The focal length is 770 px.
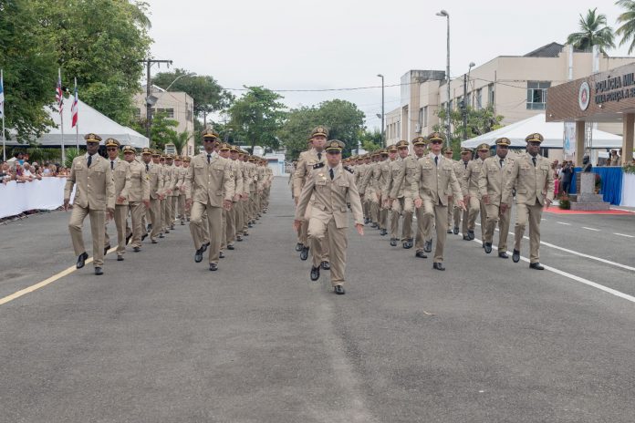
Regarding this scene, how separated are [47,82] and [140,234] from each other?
19.9m

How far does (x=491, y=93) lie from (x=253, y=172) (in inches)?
1531

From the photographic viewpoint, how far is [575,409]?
4.90 metres

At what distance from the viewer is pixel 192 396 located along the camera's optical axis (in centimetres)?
518

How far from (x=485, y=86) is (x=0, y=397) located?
55928 millimetres

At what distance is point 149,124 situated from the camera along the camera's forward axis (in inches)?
1773

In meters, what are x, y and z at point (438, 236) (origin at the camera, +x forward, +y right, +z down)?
(11.80, 1.85, 0.38)

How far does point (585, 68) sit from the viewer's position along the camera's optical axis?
5597 centimetres

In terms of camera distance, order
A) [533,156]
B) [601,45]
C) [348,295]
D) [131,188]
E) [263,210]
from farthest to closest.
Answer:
1. [601,45]
2. [263,210]
3. [131,188]
4. [533,156]
5. [348,295]

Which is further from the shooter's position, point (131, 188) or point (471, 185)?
point (471, 185)

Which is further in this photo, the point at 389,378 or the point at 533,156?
the point at 533,156

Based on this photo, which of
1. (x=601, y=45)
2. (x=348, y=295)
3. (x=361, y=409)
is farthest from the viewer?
(x=601, y=45)

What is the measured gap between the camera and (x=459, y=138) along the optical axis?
173 ft

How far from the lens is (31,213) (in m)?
25.8

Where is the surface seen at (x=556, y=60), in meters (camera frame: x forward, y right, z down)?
(55.53, 17.25, -10.87)

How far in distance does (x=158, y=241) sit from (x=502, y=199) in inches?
293

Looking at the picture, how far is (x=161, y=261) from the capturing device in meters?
12.9

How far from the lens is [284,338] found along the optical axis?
6.87 metres

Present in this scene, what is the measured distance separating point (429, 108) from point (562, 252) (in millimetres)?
60453

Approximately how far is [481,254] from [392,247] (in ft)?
6.53

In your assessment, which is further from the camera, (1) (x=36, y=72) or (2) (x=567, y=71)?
(2) (x=567, y=71)

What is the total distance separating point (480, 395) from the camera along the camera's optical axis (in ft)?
17.1

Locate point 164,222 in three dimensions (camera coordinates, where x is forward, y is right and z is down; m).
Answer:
(18.70, -3.71, 0.28)
